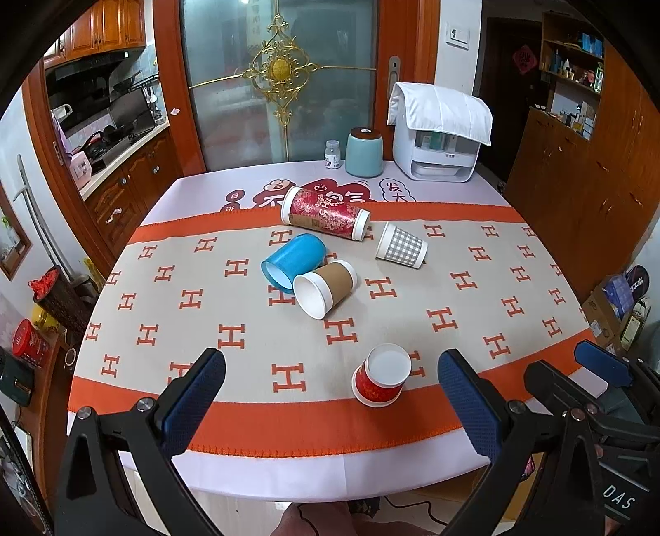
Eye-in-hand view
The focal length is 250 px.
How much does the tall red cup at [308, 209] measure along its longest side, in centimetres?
About 17.3 centimetres.
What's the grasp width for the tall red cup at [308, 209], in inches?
2.8 inches wide.
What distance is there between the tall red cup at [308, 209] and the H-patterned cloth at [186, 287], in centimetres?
About 28.0 centimetres.
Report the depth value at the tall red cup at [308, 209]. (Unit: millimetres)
Estimated at 478 millimetres.
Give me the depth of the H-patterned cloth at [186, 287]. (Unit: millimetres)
The H-patterned cloth at [186, 287] sits about 430 millimetres away.
